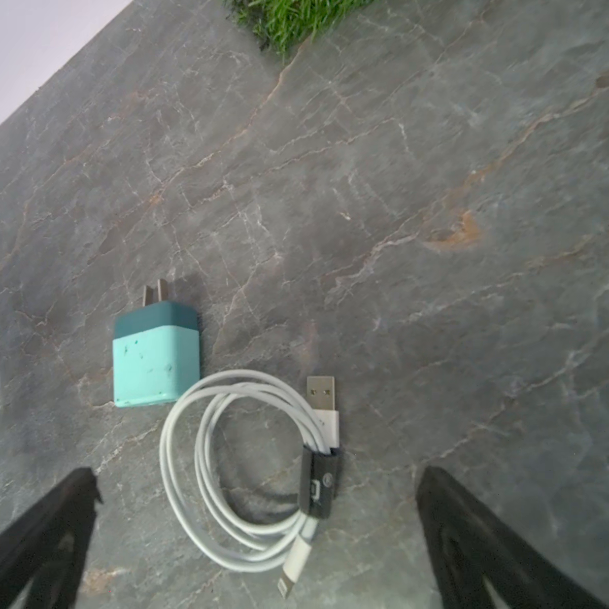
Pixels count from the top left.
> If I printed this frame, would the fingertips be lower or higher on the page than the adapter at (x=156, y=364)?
The fingertips are lower in the frame.
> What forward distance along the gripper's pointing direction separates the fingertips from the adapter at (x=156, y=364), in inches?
Looks like 2.8 in.
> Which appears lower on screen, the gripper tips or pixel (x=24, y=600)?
In the camera image, pixel (x=24, y=600) appears lower than the gripper tips.
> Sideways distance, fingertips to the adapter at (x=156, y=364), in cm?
4.9 cm left or so.
